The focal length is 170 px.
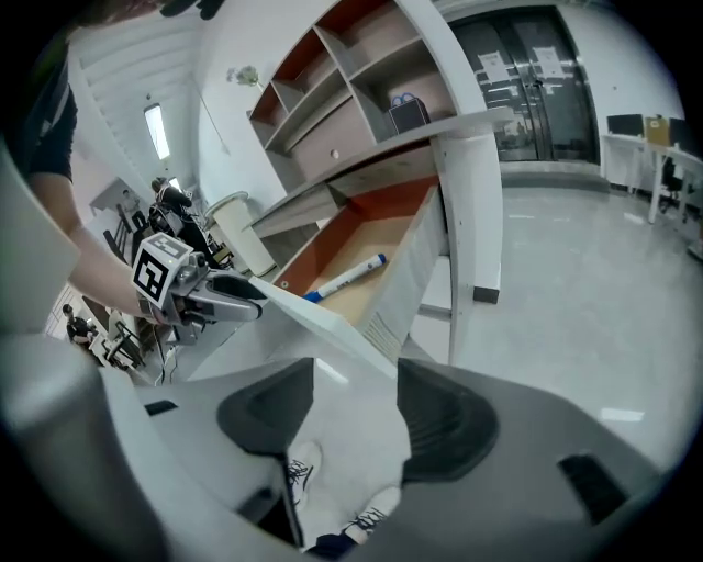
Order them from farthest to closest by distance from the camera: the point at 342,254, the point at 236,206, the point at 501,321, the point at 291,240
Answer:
the point at 236,206, the point at 291,240, the point at 501,321, the point at 342,254

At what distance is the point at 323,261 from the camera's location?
293mm

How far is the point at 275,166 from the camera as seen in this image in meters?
0.745

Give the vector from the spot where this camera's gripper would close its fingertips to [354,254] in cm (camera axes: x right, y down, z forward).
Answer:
(1.2, -9.7, 18.1)

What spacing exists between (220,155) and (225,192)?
2.139ft

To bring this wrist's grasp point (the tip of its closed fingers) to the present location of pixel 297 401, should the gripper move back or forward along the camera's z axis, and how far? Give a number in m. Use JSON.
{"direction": "back", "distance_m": 0.030}

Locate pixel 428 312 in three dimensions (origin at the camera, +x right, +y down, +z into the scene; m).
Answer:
(0.185, 0.079, 0.370)

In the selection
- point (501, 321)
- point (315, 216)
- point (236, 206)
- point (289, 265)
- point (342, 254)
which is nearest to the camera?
point (289, 265)

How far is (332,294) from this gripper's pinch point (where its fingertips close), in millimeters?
142

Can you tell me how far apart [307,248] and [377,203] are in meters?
0.155

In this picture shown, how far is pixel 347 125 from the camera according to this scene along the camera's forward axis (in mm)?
514

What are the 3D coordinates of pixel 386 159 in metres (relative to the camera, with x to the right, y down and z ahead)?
(0.047, -0.162, 0.195)

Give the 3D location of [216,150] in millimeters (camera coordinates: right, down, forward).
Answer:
(-1596, -1530, 1355)

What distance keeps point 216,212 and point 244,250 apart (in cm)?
40.9

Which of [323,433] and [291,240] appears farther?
[291,240]

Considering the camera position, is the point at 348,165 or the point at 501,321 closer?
the point at 348,165

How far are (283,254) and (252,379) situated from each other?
0.859m

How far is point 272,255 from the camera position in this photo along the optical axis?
799 mm

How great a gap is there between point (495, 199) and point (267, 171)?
1.446 metres

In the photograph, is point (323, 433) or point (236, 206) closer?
point (323, 433)

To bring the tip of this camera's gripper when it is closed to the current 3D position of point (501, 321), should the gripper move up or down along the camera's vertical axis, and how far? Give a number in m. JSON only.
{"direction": "down", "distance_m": 0.127}

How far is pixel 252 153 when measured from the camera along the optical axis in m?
1.053

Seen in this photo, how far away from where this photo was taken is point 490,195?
0.417 meters

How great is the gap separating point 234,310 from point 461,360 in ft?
2.372

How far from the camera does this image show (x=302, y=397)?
0.083 meters

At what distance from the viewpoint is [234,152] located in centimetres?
117.7

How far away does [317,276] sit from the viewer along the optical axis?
0.288 metres
